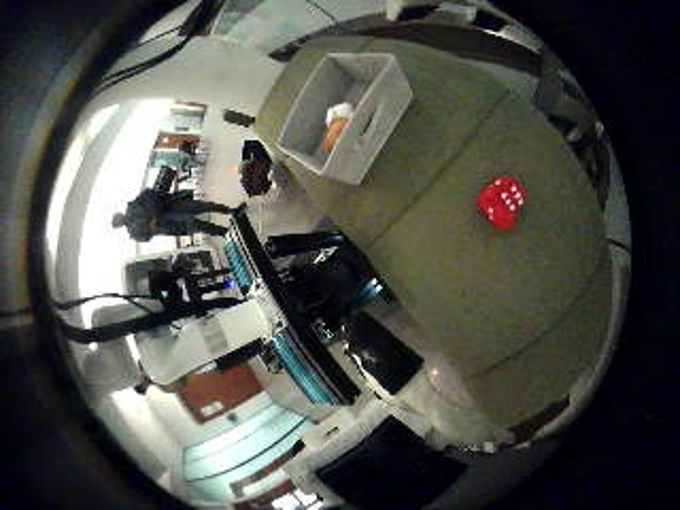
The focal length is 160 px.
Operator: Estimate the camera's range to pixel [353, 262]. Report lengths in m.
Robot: approx. 0.664 meters
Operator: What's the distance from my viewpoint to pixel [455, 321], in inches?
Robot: approx. 14.0 inches
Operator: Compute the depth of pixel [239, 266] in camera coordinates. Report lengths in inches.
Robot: approx. 18.0 inches
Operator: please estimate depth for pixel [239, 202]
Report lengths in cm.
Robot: approx. 213.4 centimeters
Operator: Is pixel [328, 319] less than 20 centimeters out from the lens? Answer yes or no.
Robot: no
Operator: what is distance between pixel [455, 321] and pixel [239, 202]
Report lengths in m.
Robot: approx. 2.709 meters
